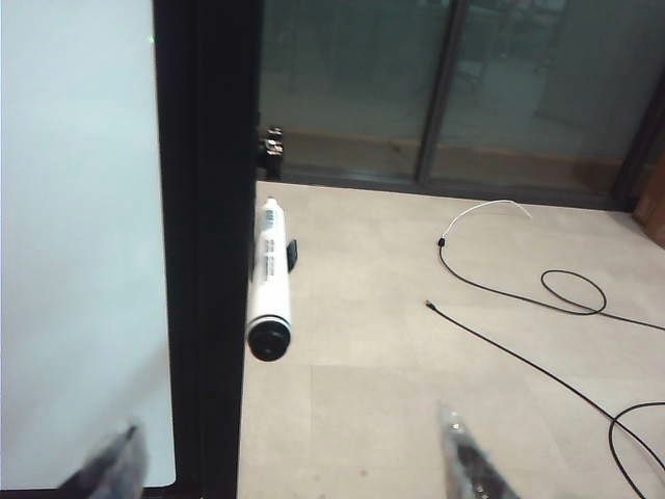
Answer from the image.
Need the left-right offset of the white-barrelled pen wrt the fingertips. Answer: 0.020 metres to the left.
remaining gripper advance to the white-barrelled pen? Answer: Roughly 0.088 metres.
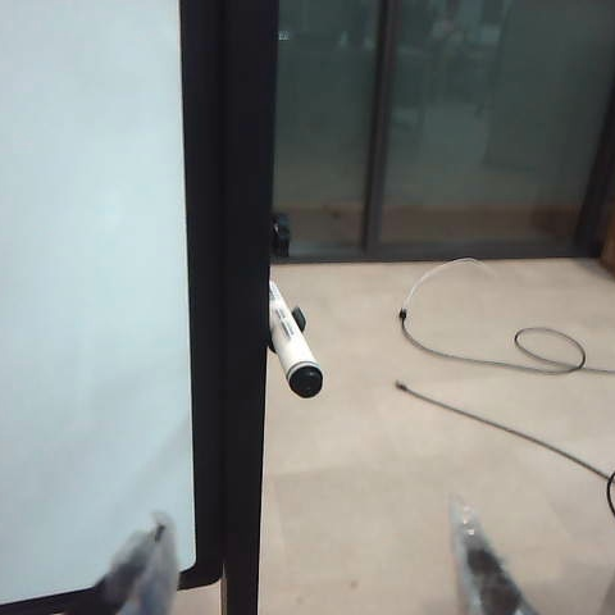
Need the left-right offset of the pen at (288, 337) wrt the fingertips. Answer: 0.033 metres to the left.
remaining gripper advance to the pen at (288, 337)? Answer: Roughly 0.166 metres.
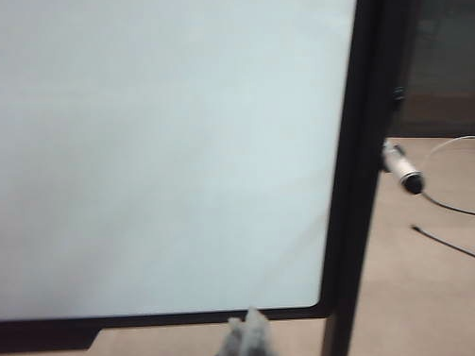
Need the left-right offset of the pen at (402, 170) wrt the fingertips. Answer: 0.092 metres to the right.
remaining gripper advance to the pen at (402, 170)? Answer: Roughly 0.212 metres.
